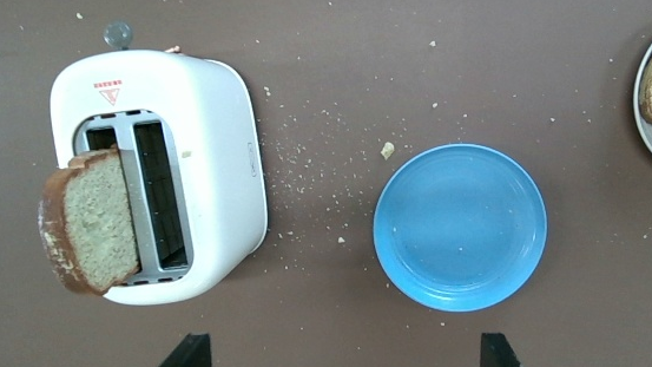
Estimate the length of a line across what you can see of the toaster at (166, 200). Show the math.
Physical size: about 21.6 cm
Edges: (140, 49), (184, 299)
Apparent size = sqrt((184 - 140)^2 + (299 - 49)^2) = 254 px
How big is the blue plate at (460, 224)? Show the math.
Physical size: about 19.8 cm
Edges: (374, 227), (546, 227)
Apparent size = 546 - 374 = 172 px
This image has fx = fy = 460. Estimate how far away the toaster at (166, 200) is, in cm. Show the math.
Distance from the camera = focal length * physical size / apparent size = 460 * 21.6 / 254 = 39.1 cm
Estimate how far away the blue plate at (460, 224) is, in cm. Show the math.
Distance from the camera = focal length * physical size / apparent size = 460 * 19.8 / 172 = 53.0 cm
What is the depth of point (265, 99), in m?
0.534
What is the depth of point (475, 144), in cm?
53.5
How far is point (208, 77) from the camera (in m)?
0.422
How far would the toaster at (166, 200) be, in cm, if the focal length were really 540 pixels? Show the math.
Distance from the camera = focal length * physical size / apparent size = 540 * 21.6 / 254 = 45.9 cm
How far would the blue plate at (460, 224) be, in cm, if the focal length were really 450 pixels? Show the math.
Distance from the camera = focal length * physical size / apparent size = 450 * 19.8 / 172 = 51.8 cm
